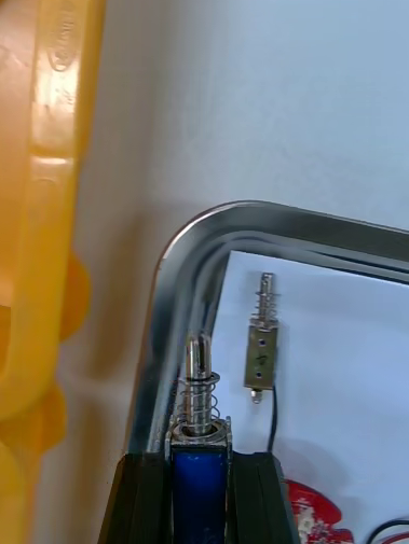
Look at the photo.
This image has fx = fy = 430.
Measured from the camera, the closer of the spot at (104, 268) and the orange-looking bin wall at (50, 149) is the orange-looking bin wall at (50, 149).
Measured from the camera, the closer of the spot at (56, 123) and the spot at (216, 344) is the spot at (56, 123).
Measured from the camera, the closer of the spot at (338, 491) and the spot at (340, 129) is the spot at (340, 129).
The distance from the camera to the spot at (400, 500) comes out to 21.9 centimeters.
The 3D distance between the orange-looking bin wall at (50, 149) and the spot at (104, 268) comes to 8.2 centimeters.
